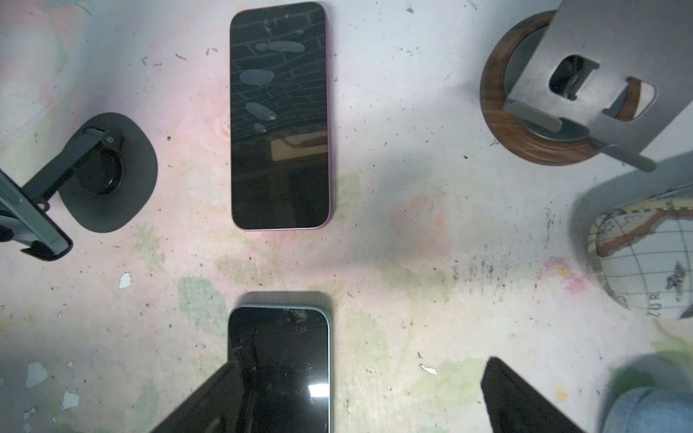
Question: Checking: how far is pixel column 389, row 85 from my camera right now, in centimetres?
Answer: It's 18.2cm away.

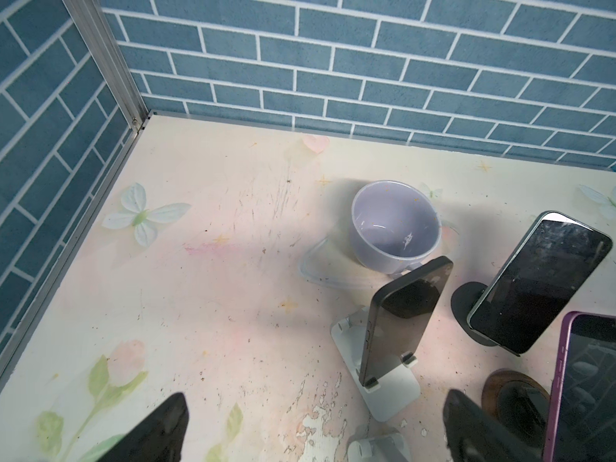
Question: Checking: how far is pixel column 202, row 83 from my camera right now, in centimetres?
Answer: It's 51.5cm away.

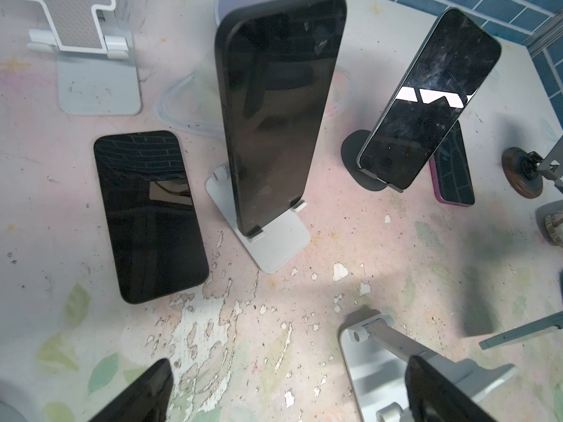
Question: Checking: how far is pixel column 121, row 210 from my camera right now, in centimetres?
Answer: It's 21.6cm away.

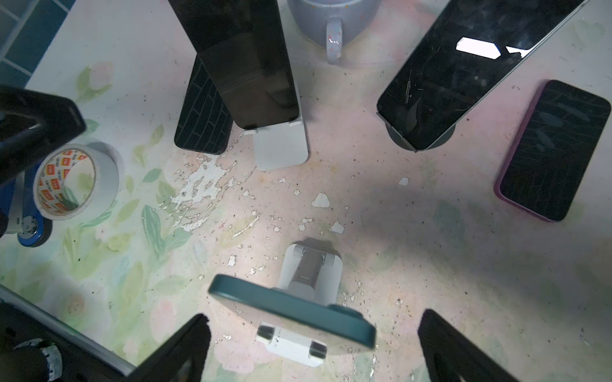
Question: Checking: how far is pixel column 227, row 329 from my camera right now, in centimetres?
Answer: It's 24.7cm away.

